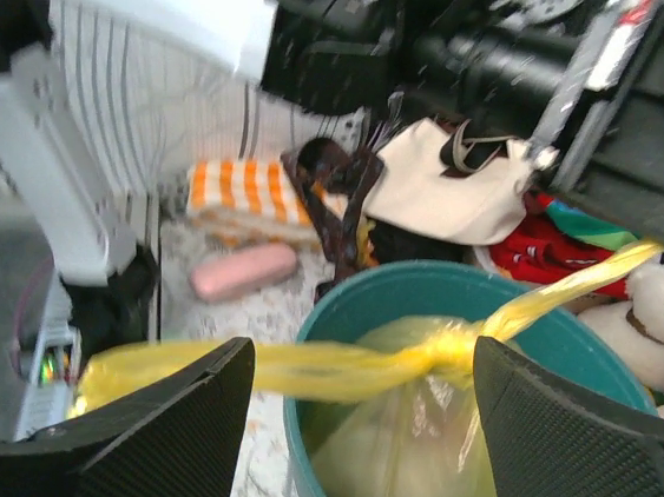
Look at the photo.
To get to the bag at (420,471) in this view, which way must the pink case at (243,271) slide, left or right? Return JSON.
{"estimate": "right"}
In the picture, is the pink case at (243,271) further left or further right than the knot? Return JSON.
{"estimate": "left"}
Is the pink case at (243,271) too wide for the fingers, given they open to 9.1 cm? Return JSON.
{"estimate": false}
The bag at (420,471) stays where it is. Does the pink case at (243,271) need to move up or down in the image to get there? Return JSON.
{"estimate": "down"}
For the knot to reach the bag at (420,471), which vertical direction in the image does it need to move? Return JSON.
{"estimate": "down"}
